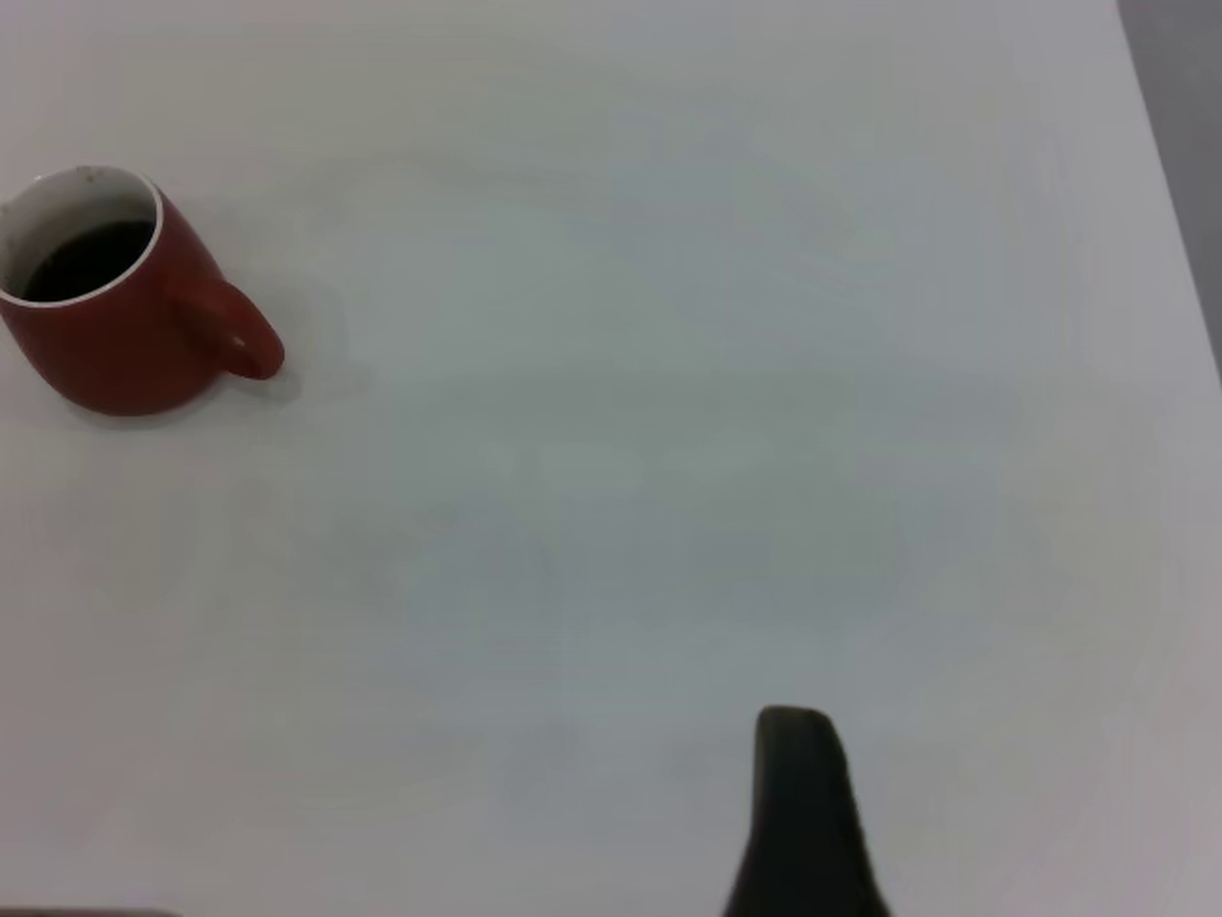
[request] How big is the handle at (x=218, y=314) along its longest side?
[reply] about 6.1 cm
[request] Teleop here, how wide is the handle at (x=218, y=314) so I can set the jaws?
[reply] about 2.6 cm
